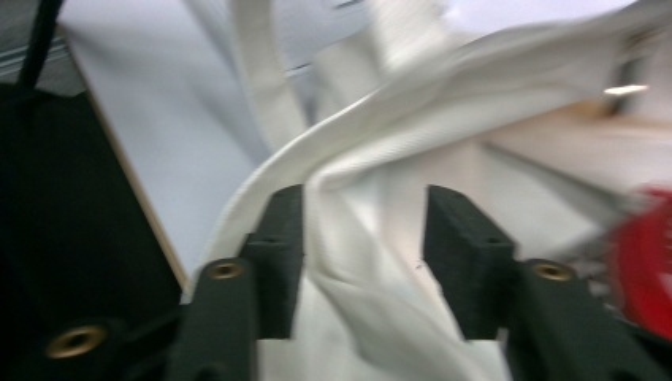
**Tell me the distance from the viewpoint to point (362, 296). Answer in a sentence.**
The distance from the camera to point (362, 296) is 14.4 centimetres.

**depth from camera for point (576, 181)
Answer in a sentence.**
The camera sees point (576, 181) at a depth of 18.7 centimetres.

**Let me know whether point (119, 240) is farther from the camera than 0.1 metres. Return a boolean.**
True

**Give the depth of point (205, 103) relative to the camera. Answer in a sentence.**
Relative to the camera, point (205, 103) sits at a depth of 20.3 centimetres.

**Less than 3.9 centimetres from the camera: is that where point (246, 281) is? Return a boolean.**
False

